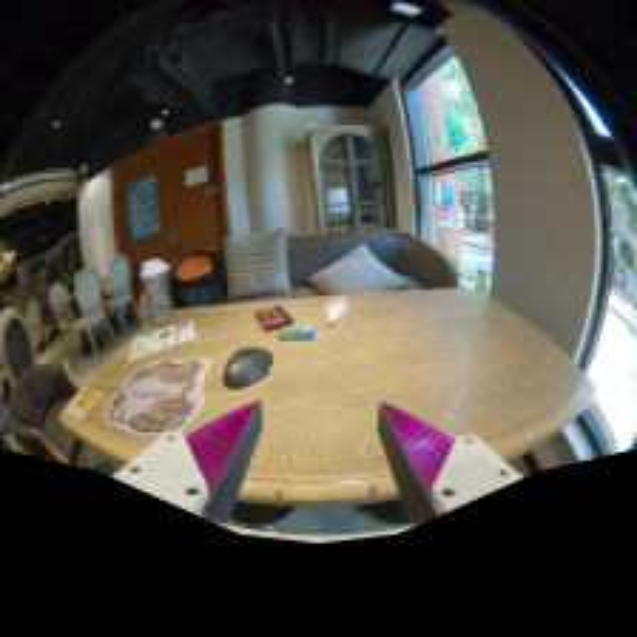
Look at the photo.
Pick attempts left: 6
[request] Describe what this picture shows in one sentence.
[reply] A wide-angle view over a wooden table with a computer mouse, a cat-shaped mat or cutout and a few small items on it, with a gripper's two jaws in front and a sofa with striped cushions behind.
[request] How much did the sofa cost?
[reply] Can't tell from the photo.
[request] Let me know the depth of the mouse @ [248, 365].
[reply] 443 mm
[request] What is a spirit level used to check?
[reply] Whether a surface is level or plumb.
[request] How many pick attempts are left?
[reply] 6 pick attempts
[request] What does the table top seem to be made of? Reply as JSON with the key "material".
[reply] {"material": "wood"}
